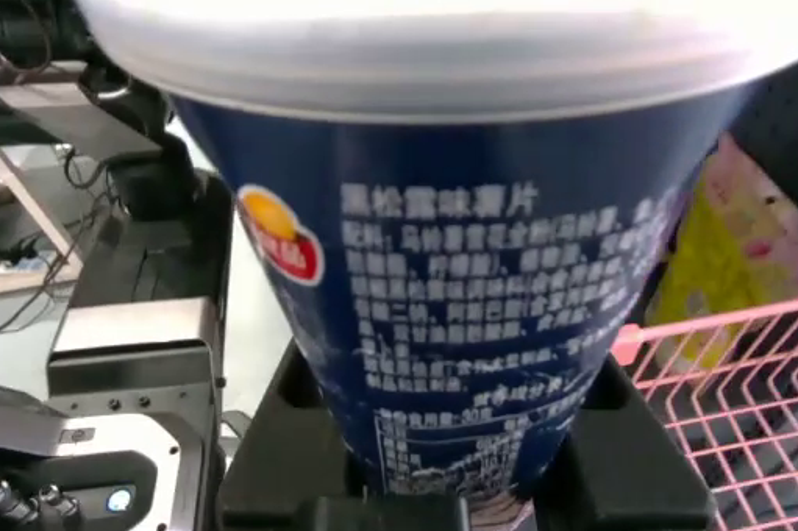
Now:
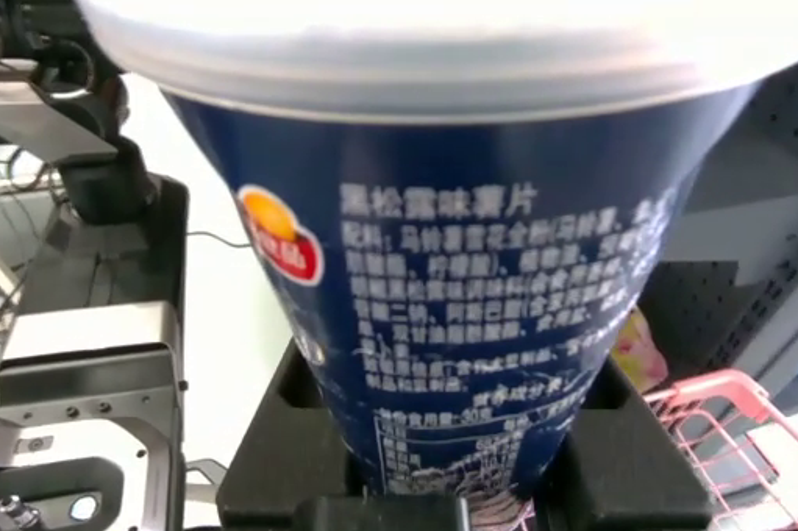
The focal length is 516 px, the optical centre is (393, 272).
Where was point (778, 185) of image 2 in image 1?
out of view
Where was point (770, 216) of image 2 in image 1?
out of view
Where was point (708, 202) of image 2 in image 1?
out of view
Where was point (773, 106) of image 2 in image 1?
out of view
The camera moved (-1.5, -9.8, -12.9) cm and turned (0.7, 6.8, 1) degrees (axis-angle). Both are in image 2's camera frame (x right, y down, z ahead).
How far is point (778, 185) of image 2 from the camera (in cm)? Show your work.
Match in image 1: out of view, so can't triangulate
Estimated depth ≈ 37.9 cm
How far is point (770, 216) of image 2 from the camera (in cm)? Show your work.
Match in image 1: out of view, so can't triangulate
Estimated depth ≈ 36.1 cm
